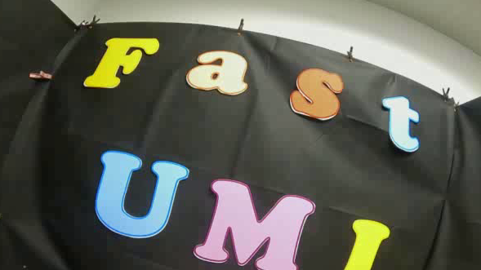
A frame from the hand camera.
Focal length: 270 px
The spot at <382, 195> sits 870 mm from the camera.
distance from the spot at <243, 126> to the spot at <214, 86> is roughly 231 mm
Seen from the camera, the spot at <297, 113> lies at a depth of 998 mm.
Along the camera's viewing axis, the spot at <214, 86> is 1049 mm out.
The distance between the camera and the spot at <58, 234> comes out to 841 mm.
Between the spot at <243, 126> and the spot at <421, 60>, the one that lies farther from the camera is the spot at <421, 60>.
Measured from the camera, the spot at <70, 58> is 1193 mm away.
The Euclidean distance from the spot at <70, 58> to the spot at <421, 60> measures 1925 mm.
